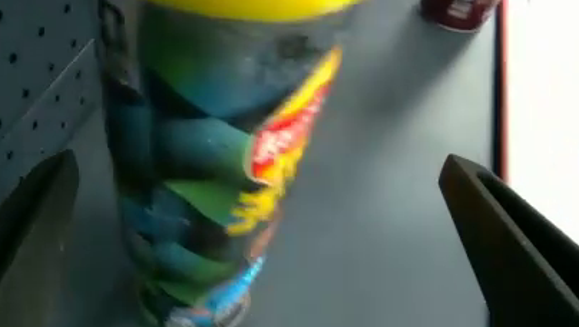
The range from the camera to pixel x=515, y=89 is 44.1 cm.
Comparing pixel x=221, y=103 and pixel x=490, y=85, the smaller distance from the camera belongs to pixel x=221, y=103.
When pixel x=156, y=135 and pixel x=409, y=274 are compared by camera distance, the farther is pixel x=409, y=274.
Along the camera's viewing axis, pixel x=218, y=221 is 15.5 cm out.
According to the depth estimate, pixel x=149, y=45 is 10.6 cm from the camera.
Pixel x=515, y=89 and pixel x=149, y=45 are 40.5 cm apart.
